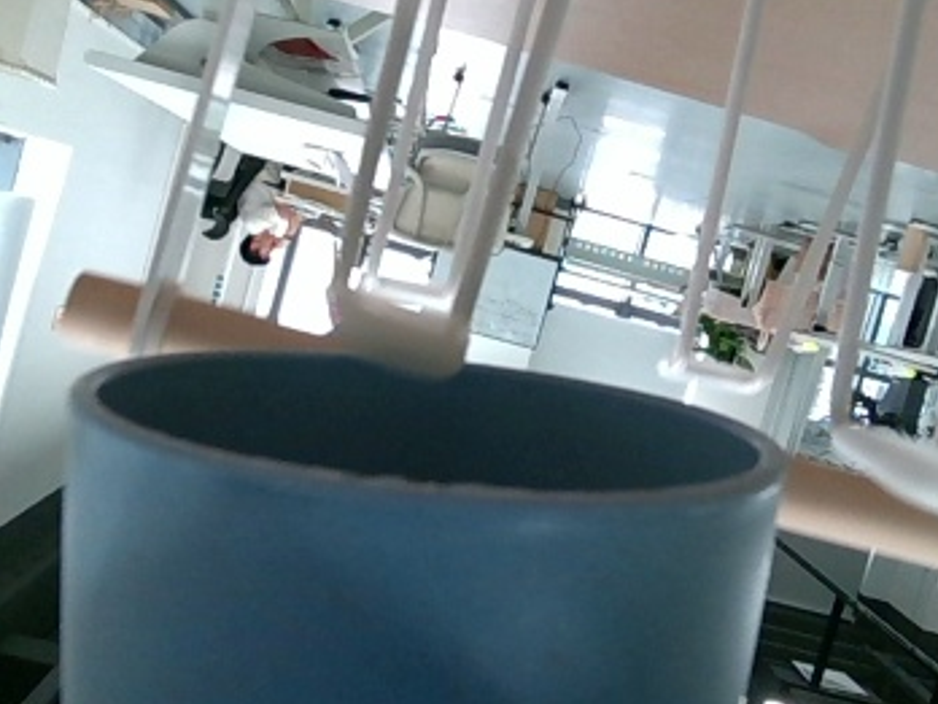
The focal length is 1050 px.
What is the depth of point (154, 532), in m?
0.090
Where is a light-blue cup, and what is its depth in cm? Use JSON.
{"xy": [408, 637], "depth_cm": 8.5}
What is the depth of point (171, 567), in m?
0.089
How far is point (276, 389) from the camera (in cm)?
13.8
